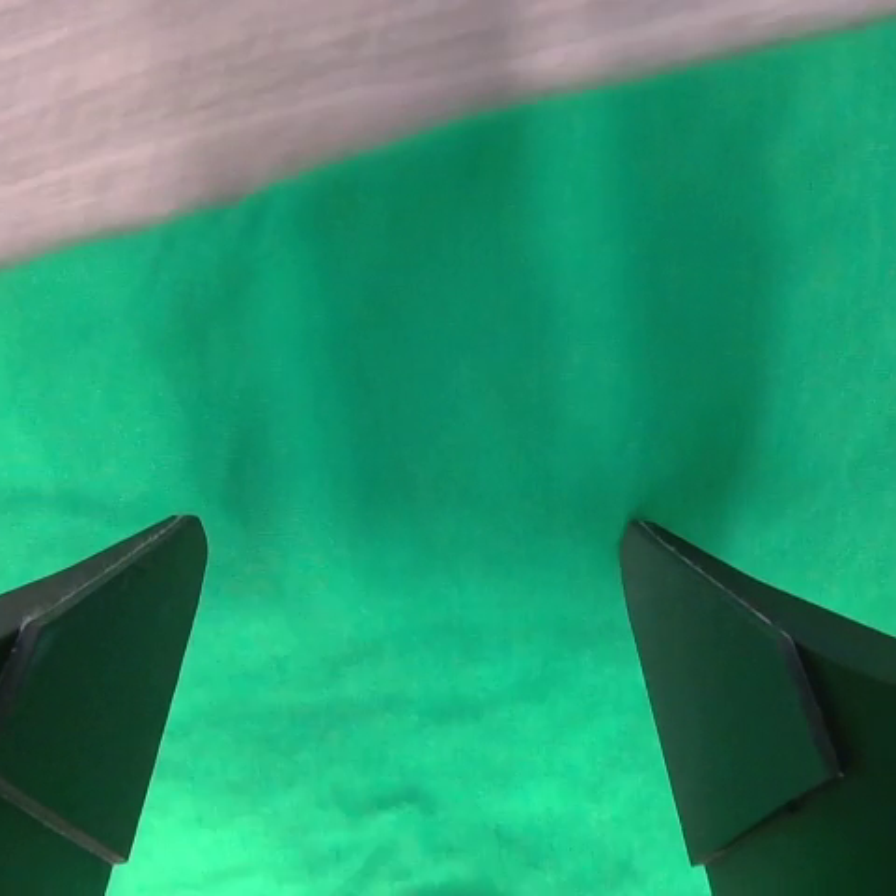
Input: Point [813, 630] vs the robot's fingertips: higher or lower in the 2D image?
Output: In the 2D image, point [813, 630] appears lower than the robot's fingertips.
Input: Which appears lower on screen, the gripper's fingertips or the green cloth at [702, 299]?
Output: The gripper's fingertips are lower in the camera image.
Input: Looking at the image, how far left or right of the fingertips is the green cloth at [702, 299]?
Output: Close to 5.2 centimeters right.
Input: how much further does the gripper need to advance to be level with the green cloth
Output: 2.1 centimeters more.
